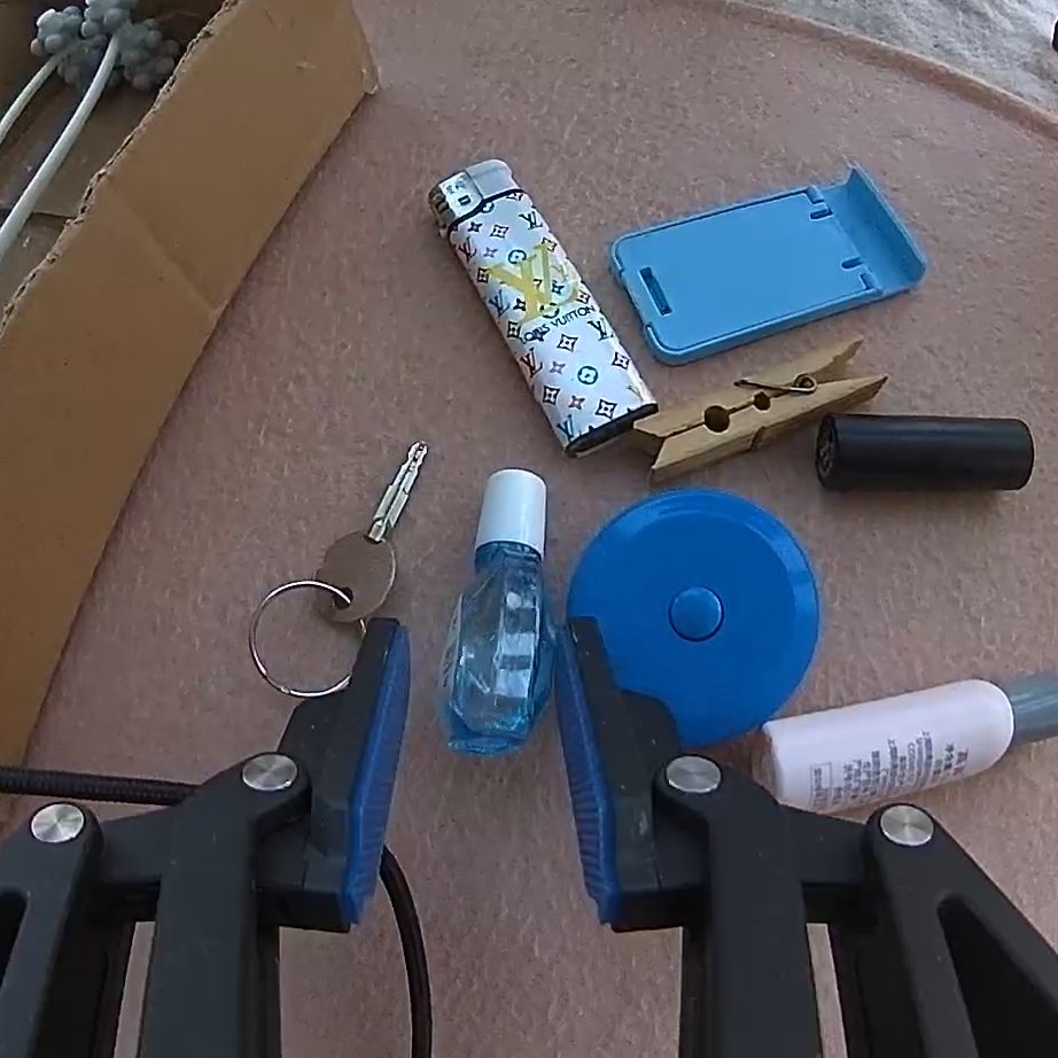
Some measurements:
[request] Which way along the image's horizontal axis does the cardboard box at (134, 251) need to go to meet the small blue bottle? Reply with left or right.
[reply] Right.
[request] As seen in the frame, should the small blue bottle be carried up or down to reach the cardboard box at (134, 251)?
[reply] Up.
